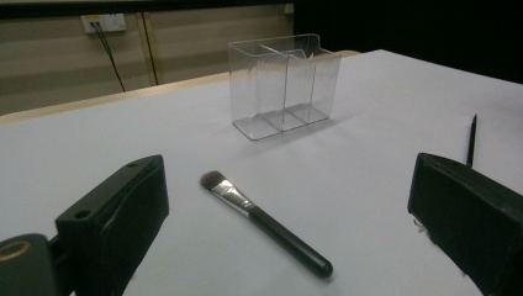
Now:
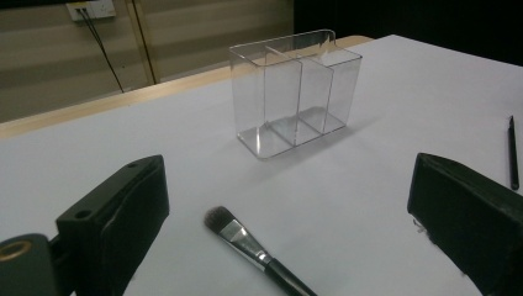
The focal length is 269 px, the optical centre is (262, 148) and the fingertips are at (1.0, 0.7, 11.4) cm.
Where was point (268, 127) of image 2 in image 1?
[259, 116]
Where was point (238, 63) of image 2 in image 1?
[235, 59]
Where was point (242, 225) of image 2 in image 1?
[233, 185]
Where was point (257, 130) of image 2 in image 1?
[249, 118]
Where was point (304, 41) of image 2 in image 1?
[293, 43]
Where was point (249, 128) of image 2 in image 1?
[243, 117]
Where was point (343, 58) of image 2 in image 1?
[325, 57]
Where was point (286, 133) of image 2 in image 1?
[275, 121]
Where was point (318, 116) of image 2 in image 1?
[305, 110]
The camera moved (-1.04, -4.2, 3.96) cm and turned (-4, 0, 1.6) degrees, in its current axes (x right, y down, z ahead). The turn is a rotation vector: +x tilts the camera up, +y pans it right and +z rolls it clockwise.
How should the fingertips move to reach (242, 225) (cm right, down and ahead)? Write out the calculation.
In image 1: (233, 185)
Lens distortion: small
With the camera's turn undone = (233, 185) rotated by (4, 0, -1.6) degrees = (234, 167)
Shift in y = 167 − 225 = -58 px
Pixels from centre = 167 − 148 = 19 px
Depth = (focal length × move down − pixels from centre × move ahead) ÷ shift = (269 × (-4.2) − 19 × 3.96) ÷ (-58) = (-1129.8 − 75.24) ÷ (-58) = -1205.04 ÷ (-58) = 20.8 cm
Right of the camera = (x − centre x) × depth ÷ focal length = (242 − 262) × 20.8 ÷ 269 = -1.5 cm
Down from the camera = (y − centre y) × depth ÷ focal length = (225 − 148) × 20.8 ÷ 269 = 6.0 cm
Offset = (right, down, depth) − fingertips = (-1.5, 6.0, 20.8) − (1.0, 0.7, 11.4) = (-2.5, 5.3, 9.4) cm
Between the fingers? no
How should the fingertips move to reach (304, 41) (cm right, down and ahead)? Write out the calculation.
In image 1: (293, 43)
Lens distortion: small
With the camera's turn undone = (293, 43) rotated by (4, 0, -1.6) degrees = (291, 20)
Shift in y = 20 − 41 = -21 px
Pixels from centre = 20 − 148 = -128 px
Depth = (focal length × move down − pixels from centre × move ahead) ÷ shift = (269 × (-4.2) − (-128) × 3.96) ÷ (-21) = (-1129.8 − (-506.88)) ÷ (-21) = -622.92 ÷ (-21) = 29.7 cm
Right of the camera = (x − centre x) × depth ÷ focal length = (304 − 262) × 29.7 ÷ 269 = 4.6 cm
Down from the camera = (y − centre y) × depth ÷ focal length = (41 − 148) × 29.7 ÷ 269 = -11.8 cm
Offset = (right, down, depth) − fingertips = (4.6, -11.8, 29.7) − (1.0, 0.7, 11.4) = (3.6, -12.5, 18.3) cm
Between the fingers? no
